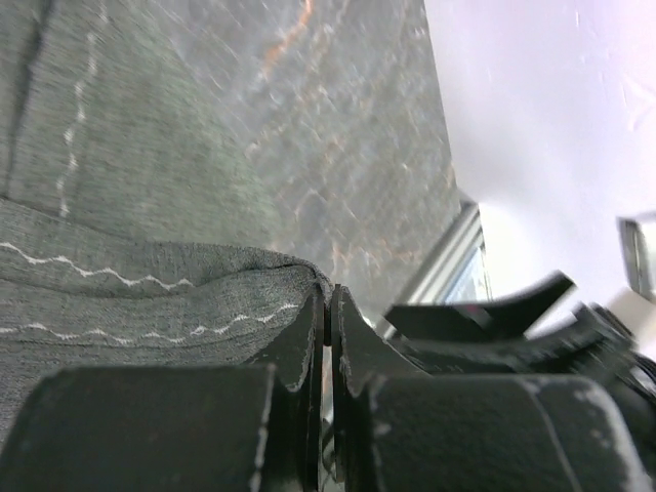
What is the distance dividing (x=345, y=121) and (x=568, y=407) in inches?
13.29

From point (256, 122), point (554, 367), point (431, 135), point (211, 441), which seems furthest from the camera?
point (431, 135)

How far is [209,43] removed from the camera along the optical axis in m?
0.24

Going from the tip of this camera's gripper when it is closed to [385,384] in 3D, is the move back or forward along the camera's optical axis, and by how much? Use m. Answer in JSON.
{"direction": "back", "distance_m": 0.116}

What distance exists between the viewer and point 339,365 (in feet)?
0.26

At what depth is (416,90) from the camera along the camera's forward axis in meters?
0.43

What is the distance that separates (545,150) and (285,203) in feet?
1.16

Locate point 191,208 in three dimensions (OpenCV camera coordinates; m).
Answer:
(-0.087, -0.024, 0.244)

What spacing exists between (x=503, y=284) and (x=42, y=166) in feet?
2.06

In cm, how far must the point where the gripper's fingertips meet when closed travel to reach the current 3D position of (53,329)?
13.9

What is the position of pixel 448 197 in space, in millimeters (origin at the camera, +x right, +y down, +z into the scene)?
(148, -65, 518)

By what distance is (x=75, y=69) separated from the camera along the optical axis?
18.9 centimetres

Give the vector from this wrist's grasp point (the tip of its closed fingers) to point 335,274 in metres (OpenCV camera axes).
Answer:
(0.003, 0.005, 0.211)

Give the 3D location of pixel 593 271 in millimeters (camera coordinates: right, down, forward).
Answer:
(359, 33, 549)

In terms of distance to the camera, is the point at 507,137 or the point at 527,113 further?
the point at 507,137

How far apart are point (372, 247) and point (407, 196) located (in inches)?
3.17

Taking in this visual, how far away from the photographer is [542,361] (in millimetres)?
168

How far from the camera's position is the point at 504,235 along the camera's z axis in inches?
23.47

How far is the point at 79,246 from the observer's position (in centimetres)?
19.8

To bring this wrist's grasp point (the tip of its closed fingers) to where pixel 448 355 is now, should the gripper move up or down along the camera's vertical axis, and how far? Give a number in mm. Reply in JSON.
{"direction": "down", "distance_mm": 34}

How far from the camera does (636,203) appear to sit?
0.46m

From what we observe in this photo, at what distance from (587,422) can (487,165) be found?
0.55 meters

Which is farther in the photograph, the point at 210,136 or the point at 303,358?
the point at 210,136

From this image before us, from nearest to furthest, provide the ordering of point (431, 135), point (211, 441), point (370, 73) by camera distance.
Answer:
1. point (211, 441)
2. point (370, 73)
3. point (431, 135)

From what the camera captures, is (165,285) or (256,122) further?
(256,122)

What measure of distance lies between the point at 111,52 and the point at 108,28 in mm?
12

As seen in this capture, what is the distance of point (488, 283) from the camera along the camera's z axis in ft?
2.16
